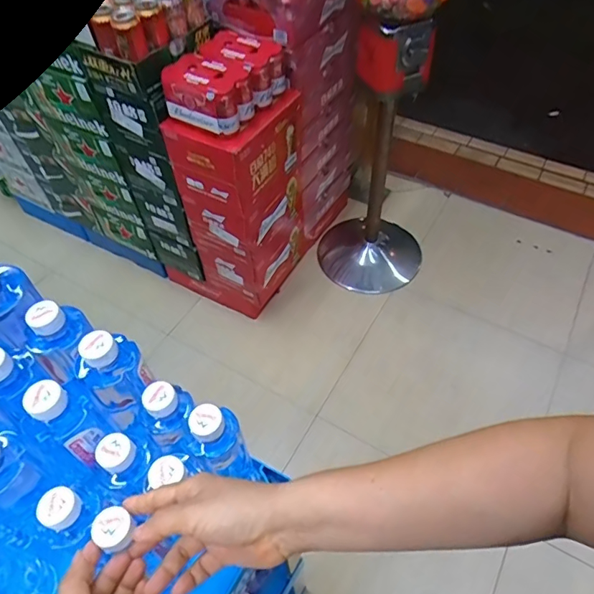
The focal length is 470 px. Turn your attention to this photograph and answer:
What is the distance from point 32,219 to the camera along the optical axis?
202.9 centimetres

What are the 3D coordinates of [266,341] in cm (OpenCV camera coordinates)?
(-10.5, 15.4, 160.3)

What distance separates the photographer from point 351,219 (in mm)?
2013

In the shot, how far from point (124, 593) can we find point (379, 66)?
3.906 feet

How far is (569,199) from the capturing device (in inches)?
85.30

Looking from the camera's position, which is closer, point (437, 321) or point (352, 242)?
point (437, 321)

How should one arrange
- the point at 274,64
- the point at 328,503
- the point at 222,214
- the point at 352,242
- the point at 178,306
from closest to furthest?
the point at 328,503 < the point at 274,64 < the point at 222,214 < the point at 178,306 < the point at 352,242

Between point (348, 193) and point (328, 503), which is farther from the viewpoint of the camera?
point (348, 193)

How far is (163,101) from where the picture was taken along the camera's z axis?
109.8 centimetres

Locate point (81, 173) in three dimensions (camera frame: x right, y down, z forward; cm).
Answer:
(-69.7, -40.0, 151.3)

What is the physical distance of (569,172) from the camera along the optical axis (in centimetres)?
243.3

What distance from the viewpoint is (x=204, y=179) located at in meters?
1.197

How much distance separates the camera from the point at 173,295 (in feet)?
5.581

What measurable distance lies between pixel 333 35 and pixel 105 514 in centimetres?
127.0

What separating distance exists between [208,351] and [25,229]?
3.577 ft

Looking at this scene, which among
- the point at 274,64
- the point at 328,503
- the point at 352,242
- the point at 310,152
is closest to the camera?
the point at 328,503

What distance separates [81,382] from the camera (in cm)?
44.8

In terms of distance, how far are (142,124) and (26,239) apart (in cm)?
113.4

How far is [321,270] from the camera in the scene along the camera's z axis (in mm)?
1789

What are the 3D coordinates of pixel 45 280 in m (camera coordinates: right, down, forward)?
(-0.994, -0.067, 1.849)

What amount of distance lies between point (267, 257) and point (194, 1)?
2.250ft

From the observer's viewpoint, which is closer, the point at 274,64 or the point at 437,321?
the point at 274,64

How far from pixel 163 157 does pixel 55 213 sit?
0.885 m
